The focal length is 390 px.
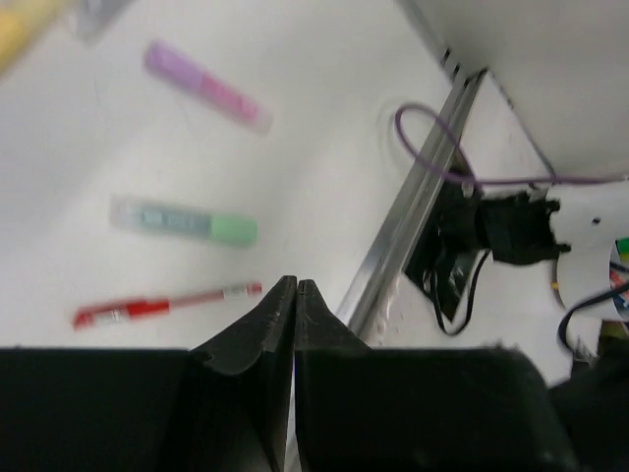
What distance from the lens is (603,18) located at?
514mm

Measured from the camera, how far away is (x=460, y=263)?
53.3 cm

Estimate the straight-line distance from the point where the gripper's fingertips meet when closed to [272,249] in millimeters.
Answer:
221

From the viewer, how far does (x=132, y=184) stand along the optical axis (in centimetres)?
29.8

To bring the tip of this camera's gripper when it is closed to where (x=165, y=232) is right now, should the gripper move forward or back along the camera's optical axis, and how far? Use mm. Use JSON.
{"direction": "forward", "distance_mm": 161}

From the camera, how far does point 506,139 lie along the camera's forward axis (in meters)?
0.645

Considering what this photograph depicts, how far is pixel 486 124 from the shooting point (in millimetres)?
612

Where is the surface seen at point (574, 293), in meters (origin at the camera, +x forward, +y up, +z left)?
(0.675, -0.092, -0.469)

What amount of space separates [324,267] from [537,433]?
372 mm

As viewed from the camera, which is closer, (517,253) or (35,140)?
(35,140)

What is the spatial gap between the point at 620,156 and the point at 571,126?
0.101 meters

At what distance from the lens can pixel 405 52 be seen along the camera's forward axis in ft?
1.680

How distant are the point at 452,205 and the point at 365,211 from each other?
0.481 ft

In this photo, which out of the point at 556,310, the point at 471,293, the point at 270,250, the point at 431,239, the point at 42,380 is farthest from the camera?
the point at 556,310

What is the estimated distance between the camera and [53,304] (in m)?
0.262

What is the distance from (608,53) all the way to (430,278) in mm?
420

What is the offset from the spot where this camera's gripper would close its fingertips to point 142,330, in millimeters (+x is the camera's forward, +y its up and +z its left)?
(145, -51, 123)

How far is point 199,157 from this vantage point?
33.1cm

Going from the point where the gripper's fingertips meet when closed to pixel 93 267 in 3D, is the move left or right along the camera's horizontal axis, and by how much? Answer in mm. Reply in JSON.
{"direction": "left", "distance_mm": 152}

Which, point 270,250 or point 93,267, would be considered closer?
point 93,267

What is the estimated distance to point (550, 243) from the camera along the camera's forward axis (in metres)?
0.395

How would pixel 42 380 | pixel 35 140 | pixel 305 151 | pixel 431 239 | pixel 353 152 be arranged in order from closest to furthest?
pixel 42 380 → pixel 35 140 → pixel 305 151 → pixel 353 152 → pixel 431 239

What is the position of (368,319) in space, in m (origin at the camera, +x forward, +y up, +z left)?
(0.436, -0.087, -0.065)

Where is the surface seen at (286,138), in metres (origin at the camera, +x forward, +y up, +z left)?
(0.387, 0.105, 0.024)

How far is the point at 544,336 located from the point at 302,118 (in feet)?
1.922

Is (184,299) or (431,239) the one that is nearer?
(184,299)

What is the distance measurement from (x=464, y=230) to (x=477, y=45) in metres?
0.346
